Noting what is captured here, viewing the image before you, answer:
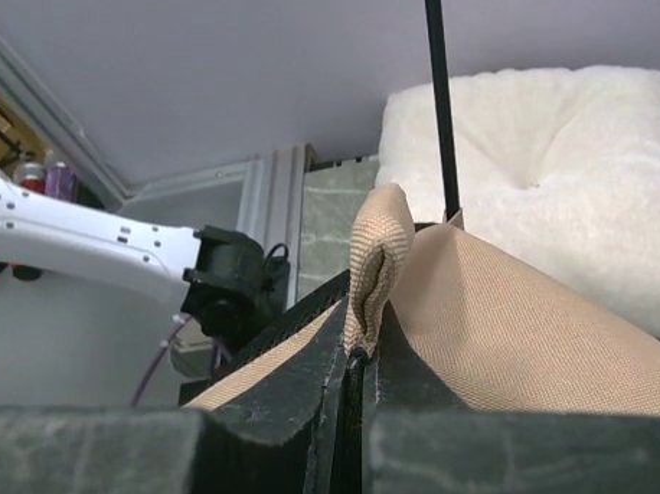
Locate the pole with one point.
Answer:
(434, 56)

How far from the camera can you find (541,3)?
0.64 m

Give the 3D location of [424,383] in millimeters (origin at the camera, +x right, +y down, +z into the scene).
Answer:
(15, 21, 88)

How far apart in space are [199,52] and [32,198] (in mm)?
303

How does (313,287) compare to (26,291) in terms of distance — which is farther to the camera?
(26,291)

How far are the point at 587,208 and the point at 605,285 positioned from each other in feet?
0.26

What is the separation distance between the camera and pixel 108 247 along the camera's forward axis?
50.9cm

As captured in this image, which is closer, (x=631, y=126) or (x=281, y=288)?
(x=631, y=126)

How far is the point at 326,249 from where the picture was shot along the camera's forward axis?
706 millimetres

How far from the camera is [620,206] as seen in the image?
48.7 cm

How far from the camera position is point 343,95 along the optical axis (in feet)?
2.49

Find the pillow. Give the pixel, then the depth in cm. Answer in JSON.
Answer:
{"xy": [549, 172], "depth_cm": 57.8}

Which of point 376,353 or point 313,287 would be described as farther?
point 313,287

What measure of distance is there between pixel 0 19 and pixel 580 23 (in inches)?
26.99

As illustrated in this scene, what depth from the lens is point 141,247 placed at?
1.709 feet

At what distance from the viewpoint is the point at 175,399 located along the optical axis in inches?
25.08

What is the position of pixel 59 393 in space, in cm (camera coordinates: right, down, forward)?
(-31.3, 17.1, 69.2)

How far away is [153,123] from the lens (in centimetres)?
80.5

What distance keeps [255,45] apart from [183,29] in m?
0.09
